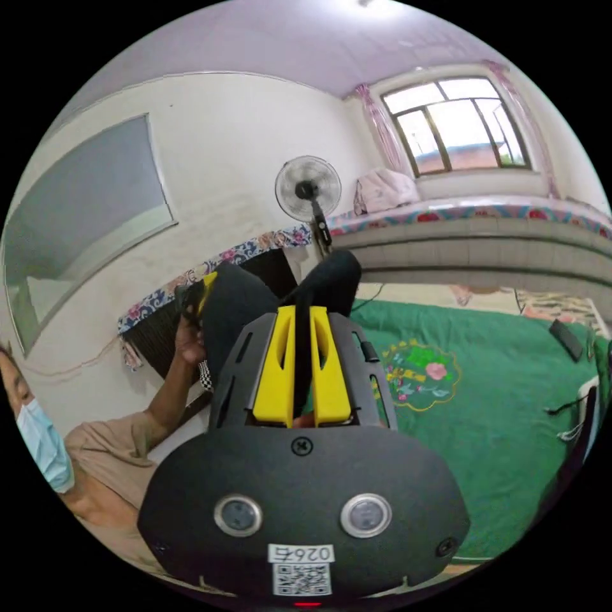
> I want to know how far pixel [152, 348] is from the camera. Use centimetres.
90.4 cm
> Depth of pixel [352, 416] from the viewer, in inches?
2.4 in
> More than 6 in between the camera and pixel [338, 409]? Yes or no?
No
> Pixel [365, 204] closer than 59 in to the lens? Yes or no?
No
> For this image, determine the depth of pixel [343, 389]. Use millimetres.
67 mm
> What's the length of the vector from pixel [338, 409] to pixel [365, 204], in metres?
2.552 m
